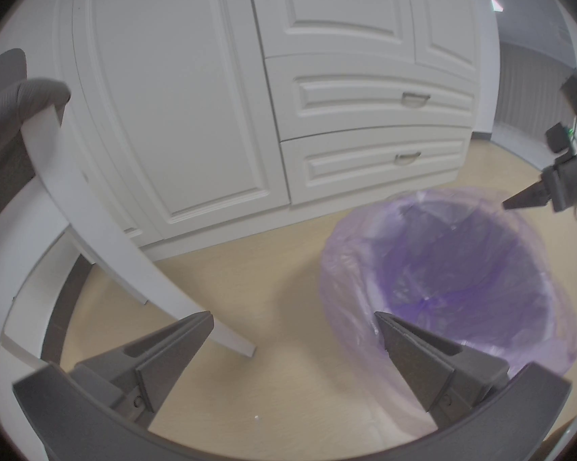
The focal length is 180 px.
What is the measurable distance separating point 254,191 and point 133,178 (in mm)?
315

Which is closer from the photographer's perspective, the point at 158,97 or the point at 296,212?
the point at 158,97

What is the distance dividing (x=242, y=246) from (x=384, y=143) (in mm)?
516

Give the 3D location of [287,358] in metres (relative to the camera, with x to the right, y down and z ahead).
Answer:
(-0.003, 0.241, 0.284)

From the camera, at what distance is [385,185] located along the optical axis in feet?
1.753

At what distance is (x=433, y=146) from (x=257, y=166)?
593mm

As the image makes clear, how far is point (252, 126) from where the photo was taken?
0.341 metres

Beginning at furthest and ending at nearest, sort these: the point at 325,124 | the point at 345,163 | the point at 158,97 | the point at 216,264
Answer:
1. the point at 216,264
2. the point at 345,163
3. the point at 325,124
4. the point at 158,97

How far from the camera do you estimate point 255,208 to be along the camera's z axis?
0.481 m

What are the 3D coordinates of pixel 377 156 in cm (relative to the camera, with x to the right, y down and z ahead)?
(25.7, -21.5, 45.0)

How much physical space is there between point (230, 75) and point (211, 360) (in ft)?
1.875

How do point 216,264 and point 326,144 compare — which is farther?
point 216,264

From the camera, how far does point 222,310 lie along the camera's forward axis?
1.235 ft

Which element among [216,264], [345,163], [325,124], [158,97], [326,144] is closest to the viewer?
[158,97]

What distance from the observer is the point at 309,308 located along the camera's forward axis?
1.164 ft

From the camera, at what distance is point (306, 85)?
1.000 ft

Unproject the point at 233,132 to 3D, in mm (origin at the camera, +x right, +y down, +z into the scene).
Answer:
(-121, -212, 340)

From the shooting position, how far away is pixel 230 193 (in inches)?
17.12

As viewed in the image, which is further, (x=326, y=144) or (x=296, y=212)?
(x=296, y=212)

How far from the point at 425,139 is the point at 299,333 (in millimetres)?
665

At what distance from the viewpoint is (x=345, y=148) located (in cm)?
41.8

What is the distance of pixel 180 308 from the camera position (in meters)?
0.151

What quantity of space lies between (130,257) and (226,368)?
12.03 inches
